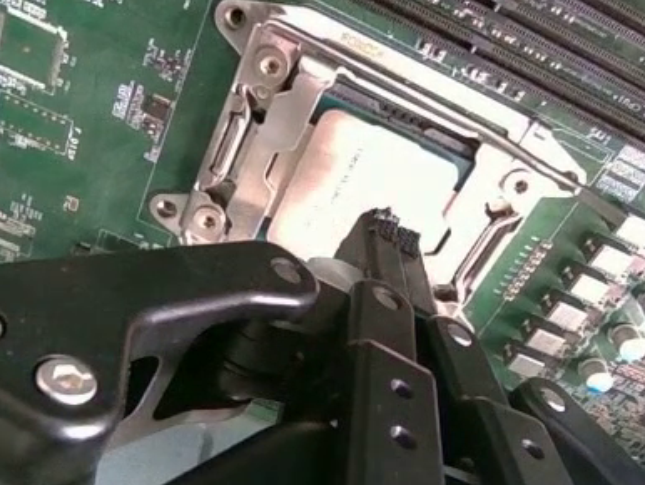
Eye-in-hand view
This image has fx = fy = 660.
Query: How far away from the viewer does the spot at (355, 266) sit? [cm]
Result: ~14.7 cm
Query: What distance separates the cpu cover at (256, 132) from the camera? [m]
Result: ~0.169 m
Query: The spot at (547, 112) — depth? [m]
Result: ~0.167 m
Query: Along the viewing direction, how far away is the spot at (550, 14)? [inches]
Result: ~6.0 in
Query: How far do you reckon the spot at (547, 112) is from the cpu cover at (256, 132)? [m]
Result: ~0.073 m
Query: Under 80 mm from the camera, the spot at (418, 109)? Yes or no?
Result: no
